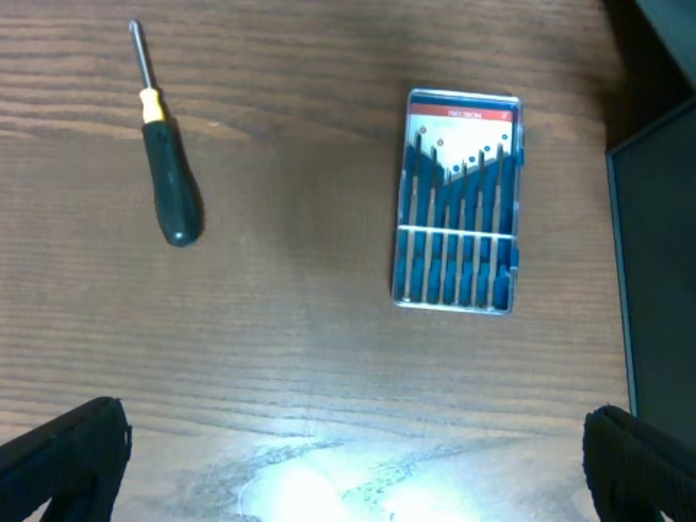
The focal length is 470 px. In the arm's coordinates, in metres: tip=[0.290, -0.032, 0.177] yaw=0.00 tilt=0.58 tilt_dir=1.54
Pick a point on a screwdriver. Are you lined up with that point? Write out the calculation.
Screwdriver: pixel (177, 202)
Spot straight below the gripper: (351, 357)
Gap right in the image ≈ -0.102 m
Gap up in the image ≈ 0.088 m
Image right, in the arm's axes = (cos(yaw), sin(yaw)) = (cos(0.00), sin(0.00)) = (1.000, 0.000)
Image up, in the arm's axes = (-sin(yaw), cos(yaw)) = (0.000, 1.000)
Move = gap right · image right + gap up · image up = -0.102 · (1.000, 0.000) + 0.088 · (0.000, 1.000) = (-0.102, 0.088) m
Target = tip + move = (0.290, -0.032) + (-0.102, 0.088) = (0.188, 0.056) m
Distance to move = √((-0.102)² + 0.088²) = 0.135 m
Lined up (within 0.02 m)? 0.135 ≥ 0.02, so no
